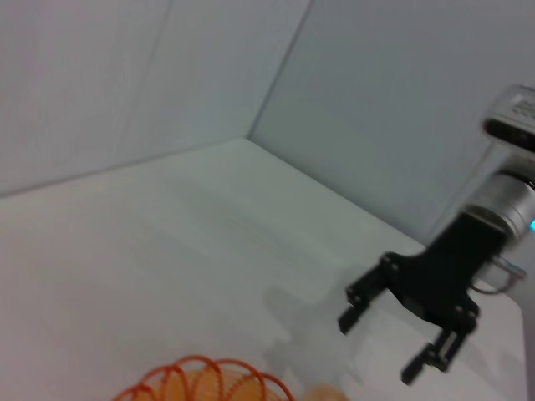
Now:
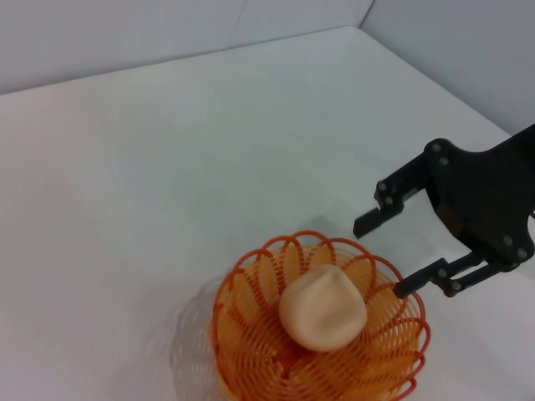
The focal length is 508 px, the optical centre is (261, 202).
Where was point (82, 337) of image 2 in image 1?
out of view
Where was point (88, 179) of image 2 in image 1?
out of view
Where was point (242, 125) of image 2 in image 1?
[129, 243]
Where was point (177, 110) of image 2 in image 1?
[57, 234]
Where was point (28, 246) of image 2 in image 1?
out of view
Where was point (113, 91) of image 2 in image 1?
out of view
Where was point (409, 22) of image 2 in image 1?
[292, 130]
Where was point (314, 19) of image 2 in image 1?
[203, 132]
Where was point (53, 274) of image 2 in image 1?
out of view
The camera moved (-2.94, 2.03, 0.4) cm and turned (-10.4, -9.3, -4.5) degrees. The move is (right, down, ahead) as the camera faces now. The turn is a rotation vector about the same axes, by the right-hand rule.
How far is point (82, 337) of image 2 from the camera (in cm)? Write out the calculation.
Same point in image 1: out of view, so can't triangulate
Estimated depth ≈ 31.6 cm
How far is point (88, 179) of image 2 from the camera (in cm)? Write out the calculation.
Same point in image 1: out of view, so can't triangulate
Estimated depth ≈ 41.3 cm
